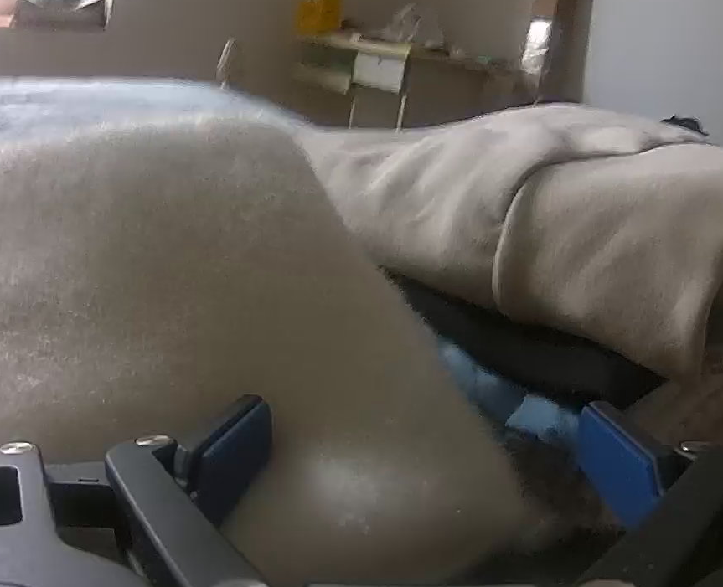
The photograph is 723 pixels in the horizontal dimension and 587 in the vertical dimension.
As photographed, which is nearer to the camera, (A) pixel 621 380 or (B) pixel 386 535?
(B) pixel 386 535

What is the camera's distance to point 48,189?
203 millimetres

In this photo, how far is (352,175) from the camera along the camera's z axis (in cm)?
32.8

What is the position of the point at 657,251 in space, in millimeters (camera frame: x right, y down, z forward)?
(104, -14, 203)

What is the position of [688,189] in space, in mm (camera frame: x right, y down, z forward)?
(120, -38, 207)

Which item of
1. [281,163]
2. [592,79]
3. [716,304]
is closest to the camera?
[716,304]

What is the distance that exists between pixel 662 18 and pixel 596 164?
1.56 meters

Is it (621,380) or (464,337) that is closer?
(621,380)

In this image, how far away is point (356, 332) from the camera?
7.10 inches

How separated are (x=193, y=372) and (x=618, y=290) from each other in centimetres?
14.6

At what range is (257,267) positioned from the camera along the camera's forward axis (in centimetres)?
19.0

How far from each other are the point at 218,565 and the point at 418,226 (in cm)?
22.5

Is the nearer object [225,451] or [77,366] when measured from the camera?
[225,451]

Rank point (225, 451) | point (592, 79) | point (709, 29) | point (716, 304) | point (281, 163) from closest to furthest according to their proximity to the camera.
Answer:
1. point (225, 451)
2. point (716, 304)
3. point (281, 163)
4. point (709, 29)
5. point (592, 79)

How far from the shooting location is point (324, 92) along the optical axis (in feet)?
6.88

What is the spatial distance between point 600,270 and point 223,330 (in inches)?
5.29

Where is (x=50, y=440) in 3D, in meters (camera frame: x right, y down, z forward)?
(-0.069, 0.032, 0.124)

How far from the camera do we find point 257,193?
0.22m

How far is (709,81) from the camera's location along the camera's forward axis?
53.54 inches

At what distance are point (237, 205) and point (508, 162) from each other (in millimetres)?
121

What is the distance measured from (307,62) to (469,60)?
0.69 metres

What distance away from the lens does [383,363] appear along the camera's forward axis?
0.17 meters

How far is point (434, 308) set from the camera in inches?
10.61
